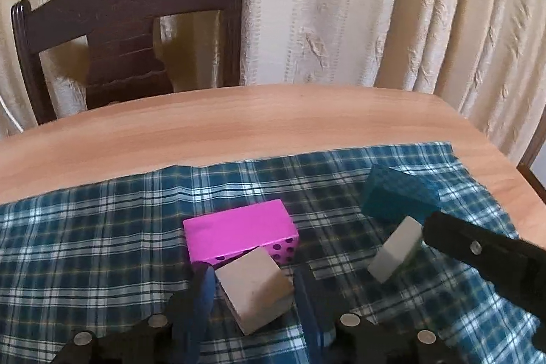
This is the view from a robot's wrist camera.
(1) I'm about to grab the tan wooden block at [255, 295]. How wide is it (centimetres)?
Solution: about 3.1 cm
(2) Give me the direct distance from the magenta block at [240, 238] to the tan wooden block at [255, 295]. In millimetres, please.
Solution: about 33 mm
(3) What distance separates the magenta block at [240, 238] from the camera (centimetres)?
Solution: about 13.6 cm
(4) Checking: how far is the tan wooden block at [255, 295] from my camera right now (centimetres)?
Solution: about 11.5 cm
